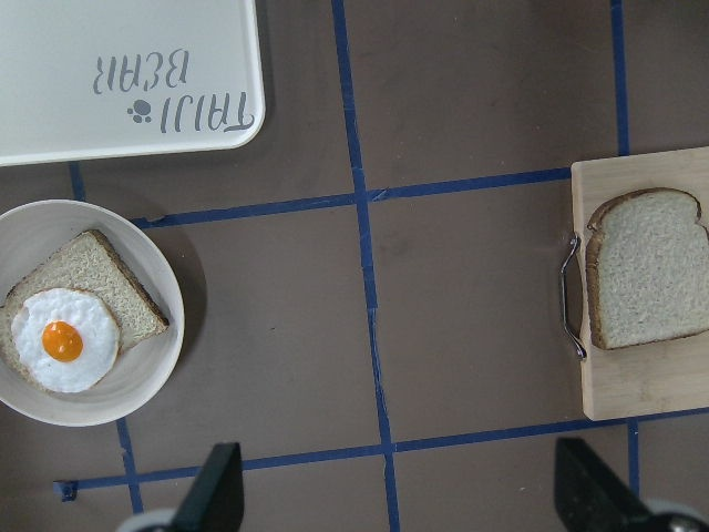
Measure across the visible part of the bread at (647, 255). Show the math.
True size: about 13.3 cm
Edge pixels: (647, 190), (647, 343)
Apparent size = 343 - 190 = 153 px
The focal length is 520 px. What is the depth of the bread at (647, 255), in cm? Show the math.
Distance = focal length * true size / apparent size = 520 * 13.3 / 153 = 45.2 cm
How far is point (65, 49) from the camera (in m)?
0.429
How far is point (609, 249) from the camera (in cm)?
44.1
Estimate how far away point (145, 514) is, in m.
0.492
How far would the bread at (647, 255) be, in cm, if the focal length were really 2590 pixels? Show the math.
Distance = focal length * true size / apparent size = 2590 * 13.3 / 153 = 225.1 cm
